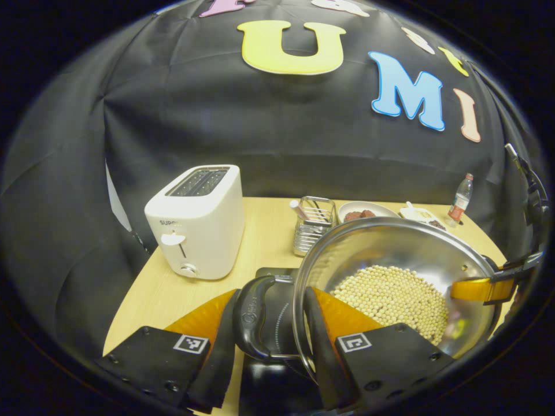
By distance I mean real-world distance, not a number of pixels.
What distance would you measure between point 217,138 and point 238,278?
45.5 centimetres

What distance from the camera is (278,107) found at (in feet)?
1.55

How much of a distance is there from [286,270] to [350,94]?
1.941ft

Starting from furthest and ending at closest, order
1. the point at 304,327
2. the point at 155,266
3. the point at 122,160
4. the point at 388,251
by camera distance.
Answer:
the point at 122,160 > the point at 155,266 > the point at 388,251 > the point at 304,327

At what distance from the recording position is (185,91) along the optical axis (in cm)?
40.9

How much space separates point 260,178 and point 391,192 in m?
0.50

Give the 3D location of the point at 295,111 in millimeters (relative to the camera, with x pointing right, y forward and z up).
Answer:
(57, 483, 327)

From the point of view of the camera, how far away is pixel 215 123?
0.48 metres

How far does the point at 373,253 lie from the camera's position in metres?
0.24

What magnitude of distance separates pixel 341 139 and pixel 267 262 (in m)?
0.47

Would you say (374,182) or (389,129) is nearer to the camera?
(389,129)

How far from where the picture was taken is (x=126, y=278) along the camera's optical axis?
49.5 cm

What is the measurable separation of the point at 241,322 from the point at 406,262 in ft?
0.86

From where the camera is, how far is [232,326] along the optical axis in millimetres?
91

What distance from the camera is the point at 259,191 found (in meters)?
0.64

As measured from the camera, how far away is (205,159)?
548mm

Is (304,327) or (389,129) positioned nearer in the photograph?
(304,327)

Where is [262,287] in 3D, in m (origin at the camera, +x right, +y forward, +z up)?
(-0.012, 0.134, -0.072)

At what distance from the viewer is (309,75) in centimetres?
41.3

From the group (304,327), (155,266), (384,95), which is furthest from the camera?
(384,95)

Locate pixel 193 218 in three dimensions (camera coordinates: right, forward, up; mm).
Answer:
(-116, 237, -16)

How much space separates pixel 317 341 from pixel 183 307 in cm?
28.9

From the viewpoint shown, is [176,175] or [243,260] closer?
[243,260]
